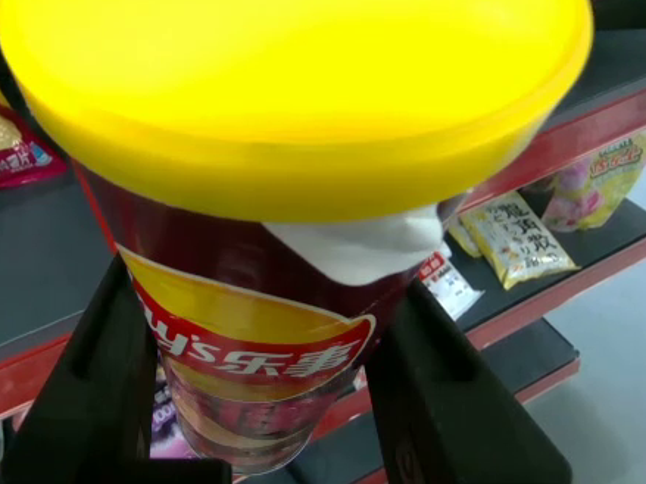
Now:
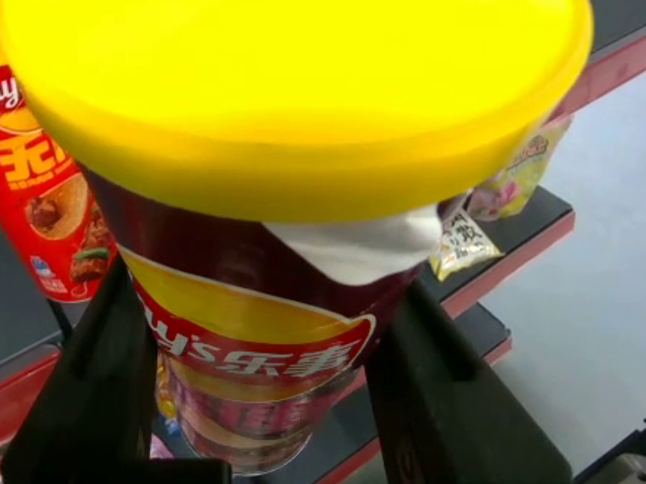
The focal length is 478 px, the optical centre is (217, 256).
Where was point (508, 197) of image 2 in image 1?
[589, 208]
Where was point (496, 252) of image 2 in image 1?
[571, 265]
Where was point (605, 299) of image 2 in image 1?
out of view
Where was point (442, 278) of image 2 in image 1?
[507, 288]
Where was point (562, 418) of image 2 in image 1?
[631, 452]
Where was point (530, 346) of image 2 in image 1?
[600, 371]
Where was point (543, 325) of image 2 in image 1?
[617, 350]
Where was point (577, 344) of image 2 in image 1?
out of view
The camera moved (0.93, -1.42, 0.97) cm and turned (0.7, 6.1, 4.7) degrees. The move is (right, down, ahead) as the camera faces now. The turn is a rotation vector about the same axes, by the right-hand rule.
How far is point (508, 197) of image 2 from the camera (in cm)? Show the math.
In image 1: (589, 208)
Lens distortion: small
Corrected for the turn = (589, 208) rotated by (-0.7, -6.1, -4.7) degrees = (508, 191)
Disparity in y = 191 − 197 = -6 px, too small to triangulate
Depth by eye ≈ 84.4 cm
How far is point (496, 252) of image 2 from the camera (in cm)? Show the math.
In image 1: (571, 265)
Lens distortion: small
Corrected for the turn = (571, 265) rotated by (-0.7, -6.1, -4.7) degrees = (498, 245)
Disparity in y = 245 − 252 = -7 px, too small to triangulate
Depth by eye ≈ 82.6 cm
